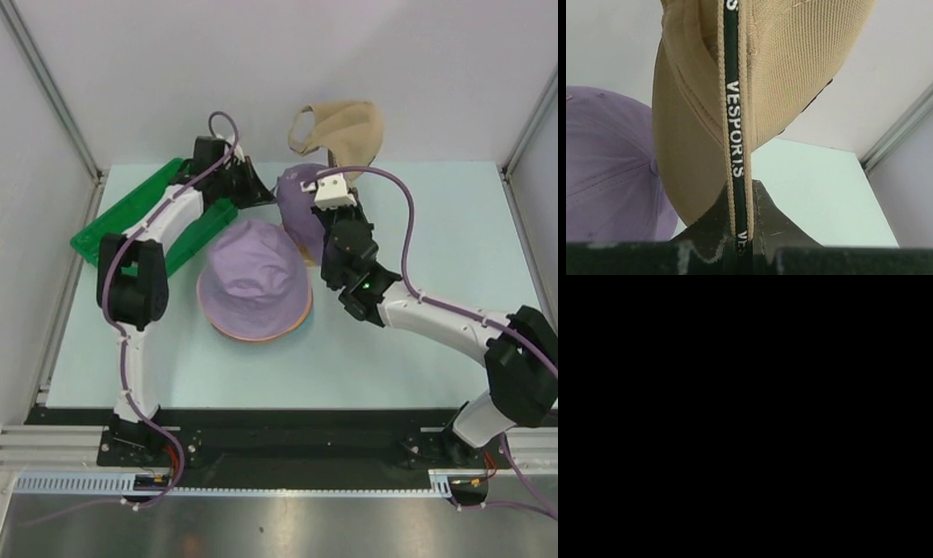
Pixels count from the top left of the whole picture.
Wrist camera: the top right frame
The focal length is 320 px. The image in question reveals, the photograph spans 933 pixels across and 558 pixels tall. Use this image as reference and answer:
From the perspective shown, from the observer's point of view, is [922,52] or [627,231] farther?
[922,52]

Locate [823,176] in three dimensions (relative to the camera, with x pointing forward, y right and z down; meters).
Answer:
(0.650, 0.149, 0.080)

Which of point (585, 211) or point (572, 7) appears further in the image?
point (572, 7)

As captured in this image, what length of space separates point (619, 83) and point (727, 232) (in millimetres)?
501

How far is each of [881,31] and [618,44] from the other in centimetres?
41.6

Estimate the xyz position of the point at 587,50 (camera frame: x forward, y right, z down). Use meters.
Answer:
(0.482, -0.242, -0.130)

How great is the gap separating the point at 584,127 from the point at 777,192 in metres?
0.39

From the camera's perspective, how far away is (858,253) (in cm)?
3.3

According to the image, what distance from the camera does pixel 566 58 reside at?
487 mm

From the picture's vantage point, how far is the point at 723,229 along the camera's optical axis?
0.292ft

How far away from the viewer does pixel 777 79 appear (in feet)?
0.38

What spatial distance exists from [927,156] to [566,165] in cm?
64.2

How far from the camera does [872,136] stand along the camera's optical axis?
72.5 centimetres

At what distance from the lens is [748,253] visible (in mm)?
83

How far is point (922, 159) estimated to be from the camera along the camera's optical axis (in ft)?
2.14

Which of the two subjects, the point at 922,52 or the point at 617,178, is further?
the point at 922,52

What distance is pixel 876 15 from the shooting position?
514mm
